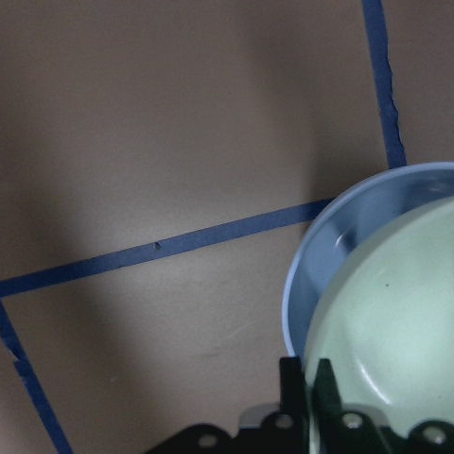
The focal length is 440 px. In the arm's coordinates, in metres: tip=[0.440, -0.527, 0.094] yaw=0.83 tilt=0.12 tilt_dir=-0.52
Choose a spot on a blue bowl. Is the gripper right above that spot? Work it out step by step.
Blue bowl: pixel (320, 255)
Spot straight below the gripper: (288, 288)
Offset right in the image ≈ 0.019 m
Offset up in the image ≈ 0.021 m
Image right, in the arm's axes = (cos(yaw), sin(yaw)) = (cos(0.83), sin(0.83)) = (0.675, 0.738)
Image up, in the arm's axes = (-sin(yaw), cos(yaw)) = (-0.738, 0.675)
Move = offset right · image right + offset up · image up = 0.019 · (0.675, 0.738) + 0.021 · (-0.738, 0.675) = (-0.003, 0.028) m
New position = tip + move = (0.440, -0.527) + (-0.003, 0.028) = (0.437, -0.499) m
Length of the move = √((-0.003)² + 0.028²) = 0.028 m
Lined up (within 0.02 m)? 0.028 ≥ 0.02, so no
